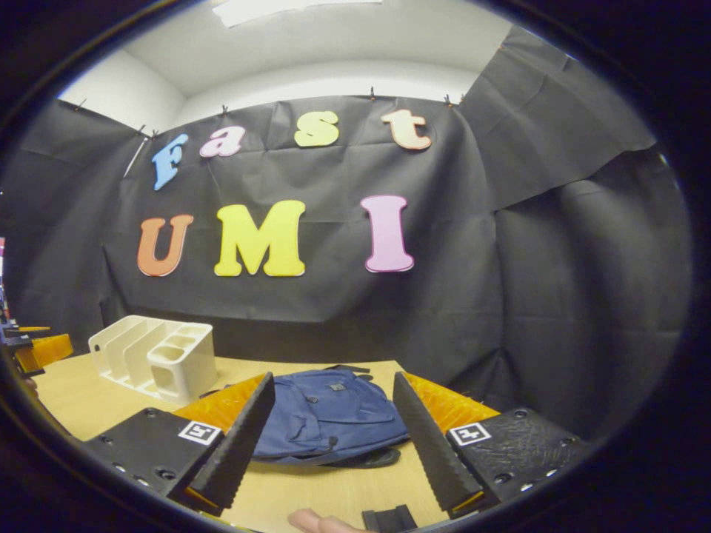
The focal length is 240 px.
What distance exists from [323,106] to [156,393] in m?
1.372

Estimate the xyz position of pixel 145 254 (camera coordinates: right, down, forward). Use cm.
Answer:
(-92.9, -9.4, 78.7)

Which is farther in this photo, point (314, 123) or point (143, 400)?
point (314, 123)

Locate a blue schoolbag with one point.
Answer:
[329, 413]

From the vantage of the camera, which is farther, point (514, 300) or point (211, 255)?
point (211, 255)

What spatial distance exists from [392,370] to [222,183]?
1049mm

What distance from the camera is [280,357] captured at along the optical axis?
0.783 meters

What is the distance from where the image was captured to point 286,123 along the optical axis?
2.935 feet

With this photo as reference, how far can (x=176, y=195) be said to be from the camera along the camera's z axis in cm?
84.5

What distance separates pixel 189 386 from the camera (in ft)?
1.280

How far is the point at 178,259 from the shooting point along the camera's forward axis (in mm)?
795

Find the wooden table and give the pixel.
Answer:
[84, 399]

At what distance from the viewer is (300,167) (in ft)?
2.848

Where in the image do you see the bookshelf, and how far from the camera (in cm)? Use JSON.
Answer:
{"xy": [155, 354], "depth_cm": 39.3}

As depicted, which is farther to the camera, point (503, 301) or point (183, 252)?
point (183, 252)

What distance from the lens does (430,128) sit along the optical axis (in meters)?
0.830

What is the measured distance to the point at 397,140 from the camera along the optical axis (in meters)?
0.843

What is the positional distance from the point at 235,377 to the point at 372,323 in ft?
1.632

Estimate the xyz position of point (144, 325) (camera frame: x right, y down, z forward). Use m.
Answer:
(-0.652, 0.191, 0.520)

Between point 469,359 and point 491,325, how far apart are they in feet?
0.515
